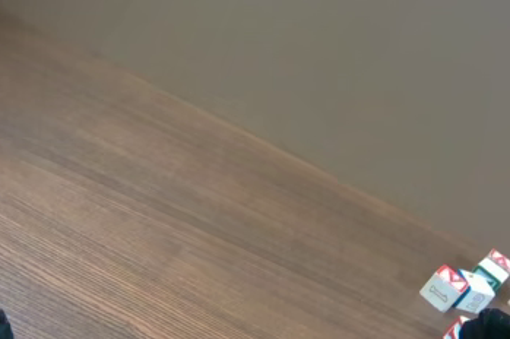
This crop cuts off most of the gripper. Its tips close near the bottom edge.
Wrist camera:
Is the gripper going to be short of the small pale wooden cube @ (443, 290) even after moving 10 centimetres in the direction it points? Yes or no?
=> yes
The small pale wooden cube @ (443, 290) on the left side of the tool? Yes or no?
=> no
